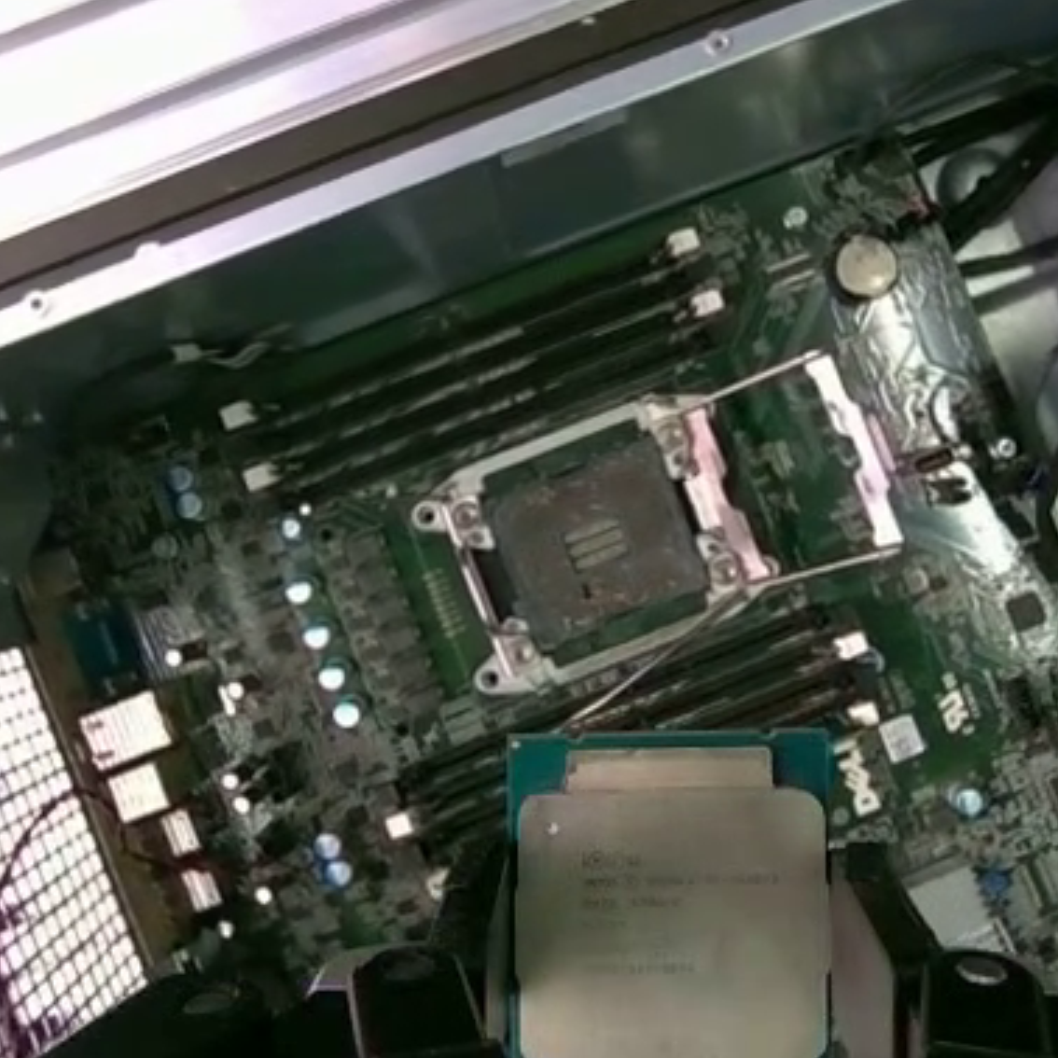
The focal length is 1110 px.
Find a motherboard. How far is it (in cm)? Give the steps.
Pixel: (675, 477)
Edges: (176, 824), (1027, 564)
Size in the image = √((1027 - 176)² + (824 - 564)²) = 890 px
Real size ≈ 27.9 cm
Distance from the camera = focal length × real size / size in the image = 1110 × 27.9 / 890 = 34.8 cm
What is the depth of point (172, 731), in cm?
32.9
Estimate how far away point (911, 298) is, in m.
0.36
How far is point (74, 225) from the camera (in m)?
0.21
